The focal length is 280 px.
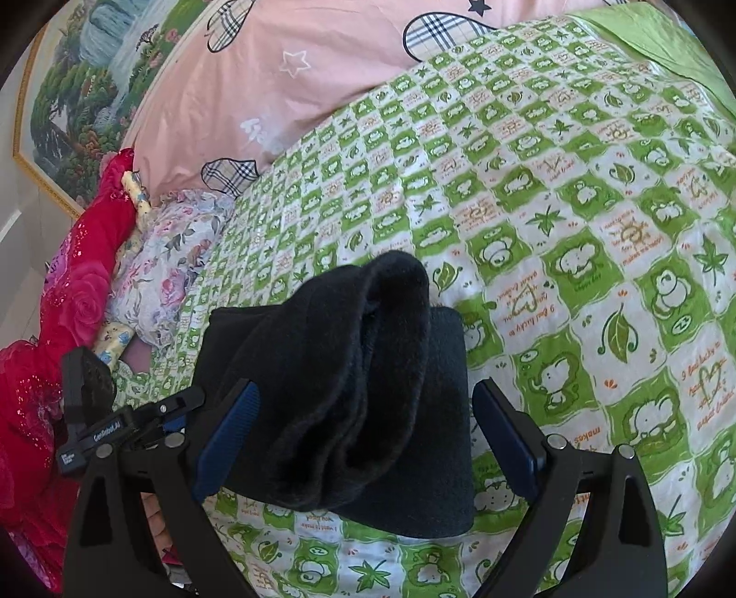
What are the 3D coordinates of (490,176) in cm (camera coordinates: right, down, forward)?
(11.3, -11.3, 21.9)

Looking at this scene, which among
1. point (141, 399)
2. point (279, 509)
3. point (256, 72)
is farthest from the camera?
point (141, 399)

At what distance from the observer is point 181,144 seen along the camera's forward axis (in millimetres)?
483

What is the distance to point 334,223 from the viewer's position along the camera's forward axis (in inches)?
13.10

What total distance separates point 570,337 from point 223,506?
319 mm

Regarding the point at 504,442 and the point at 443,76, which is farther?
the point at 443,76

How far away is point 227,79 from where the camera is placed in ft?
1.24

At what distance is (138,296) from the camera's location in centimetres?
51.6

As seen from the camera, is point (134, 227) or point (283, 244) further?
point (134, 227)

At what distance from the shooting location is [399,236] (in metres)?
0.25

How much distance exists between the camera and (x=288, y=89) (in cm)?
41.1

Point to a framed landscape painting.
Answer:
[93,68]

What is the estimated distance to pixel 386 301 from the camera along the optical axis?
5.10 inches

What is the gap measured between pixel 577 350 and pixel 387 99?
45.7 centimetres

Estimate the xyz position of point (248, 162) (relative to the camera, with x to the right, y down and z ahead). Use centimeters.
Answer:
(-25.8, -31.2, 53.6)

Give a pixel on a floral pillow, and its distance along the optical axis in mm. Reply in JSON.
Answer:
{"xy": [169, 258], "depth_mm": 557}

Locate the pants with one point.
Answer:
(359, 392)

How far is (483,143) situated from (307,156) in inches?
12.80

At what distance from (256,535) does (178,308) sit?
546mm

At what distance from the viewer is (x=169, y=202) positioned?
2.046 ft
